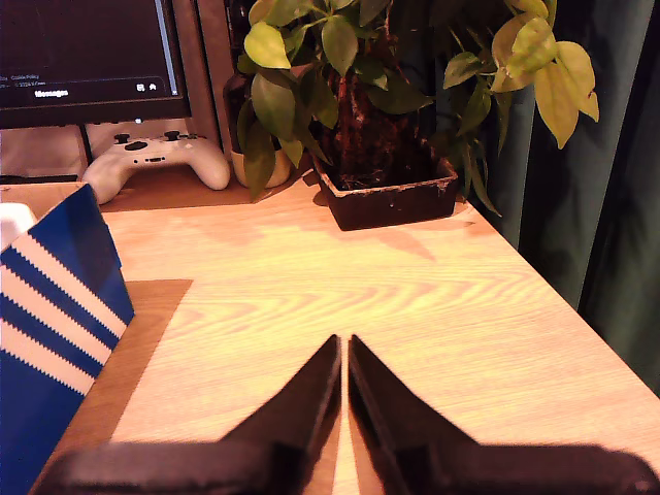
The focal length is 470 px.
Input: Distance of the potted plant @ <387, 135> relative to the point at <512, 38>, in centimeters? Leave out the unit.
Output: 16.2
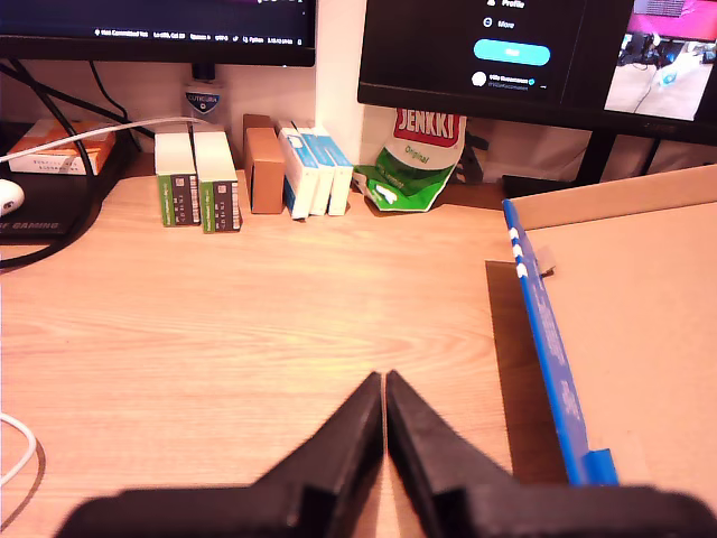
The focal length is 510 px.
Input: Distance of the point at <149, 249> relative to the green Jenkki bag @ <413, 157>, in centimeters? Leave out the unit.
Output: 30.1
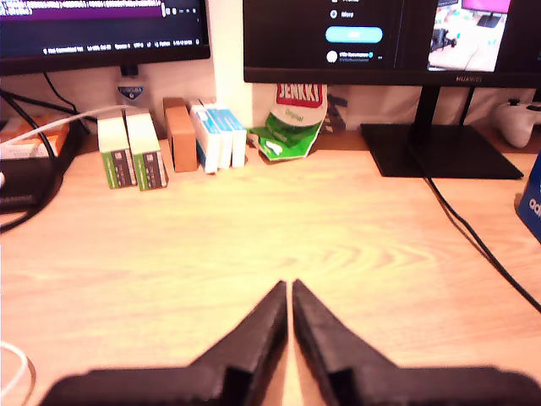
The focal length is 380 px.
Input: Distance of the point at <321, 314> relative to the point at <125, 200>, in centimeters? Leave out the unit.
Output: 39.6
